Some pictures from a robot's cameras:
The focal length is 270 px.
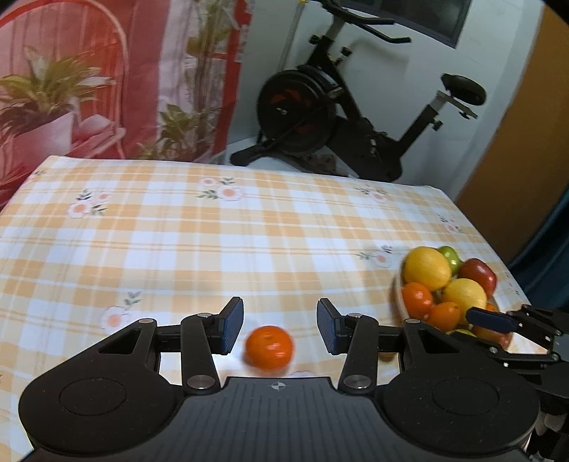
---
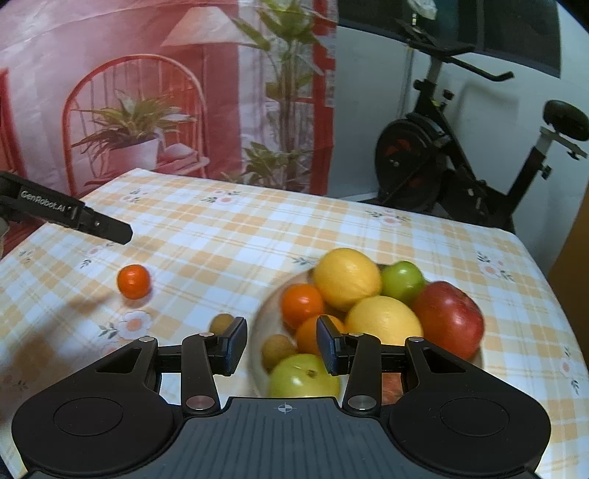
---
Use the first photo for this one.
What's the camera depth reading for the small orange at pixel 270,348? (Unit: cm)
about 19.3 cm
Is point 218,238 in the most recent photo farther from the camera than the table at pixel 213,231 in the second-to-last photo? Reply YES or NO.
YES
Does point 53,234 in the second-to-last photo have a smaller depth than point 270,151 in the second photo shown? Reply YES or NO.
YES
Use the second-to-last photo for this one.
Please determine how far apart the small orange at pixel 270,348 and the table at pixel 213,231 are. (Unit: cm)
about 16.5 cm
